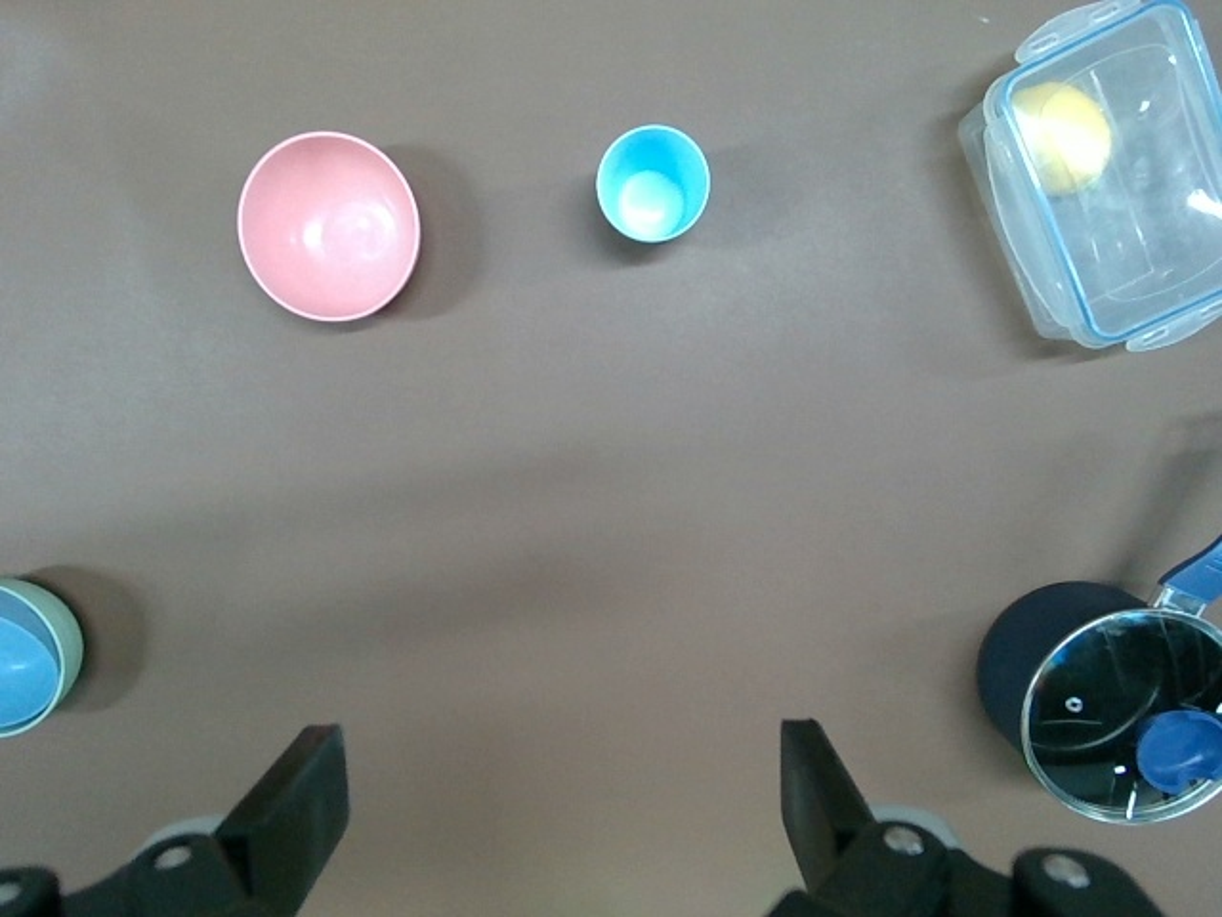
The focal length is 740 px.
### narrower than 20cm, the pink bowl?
yes

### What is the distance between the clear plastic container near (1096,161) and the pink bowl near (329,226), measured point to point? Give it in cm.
58.4cm

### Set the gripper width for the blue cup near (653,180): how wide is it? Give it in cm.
8.3cm

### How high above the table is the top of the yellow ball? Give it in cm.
3.9cm

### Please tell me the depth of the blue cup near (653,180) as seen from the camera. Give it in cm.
57.1cm

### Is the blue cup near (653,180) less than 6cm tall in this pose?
yes

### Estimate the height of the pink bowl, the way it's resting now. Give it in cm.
3.4cm

